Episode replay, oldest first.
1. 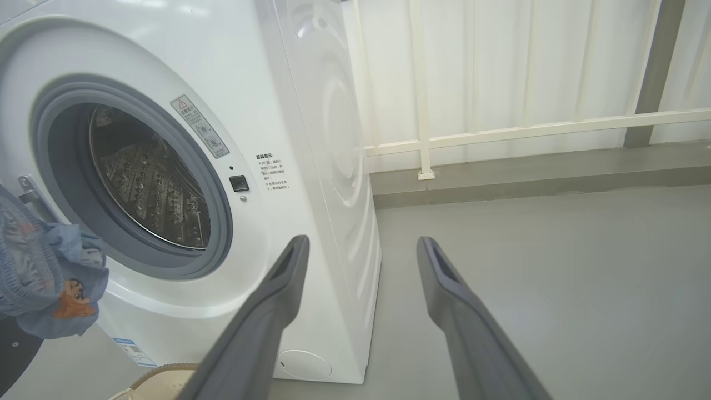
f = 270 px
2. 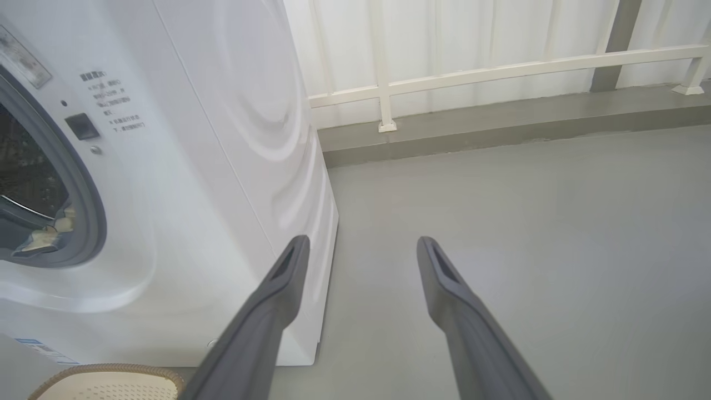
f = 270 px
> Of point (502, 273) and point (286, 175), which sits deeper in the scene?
point (502, 273)
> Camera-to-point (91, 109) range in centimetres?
about 20.6 centimeters
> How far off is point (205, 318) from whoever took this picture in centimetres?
about 38.6 centimeters
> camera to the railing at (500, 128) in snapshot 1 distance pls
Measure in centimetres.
about 117.4 centimeters
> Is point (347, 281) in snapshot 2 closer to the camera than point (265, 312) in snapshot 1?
nope
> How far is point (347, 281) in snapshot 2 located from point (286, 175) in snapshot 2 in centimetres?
about 30.8 centimeters
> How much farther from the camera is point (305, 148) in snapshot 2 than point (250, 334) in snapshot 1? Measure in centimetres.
50.8 centimeters
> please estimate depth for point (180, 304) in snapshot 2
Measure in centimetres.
about 36.4 centimeters
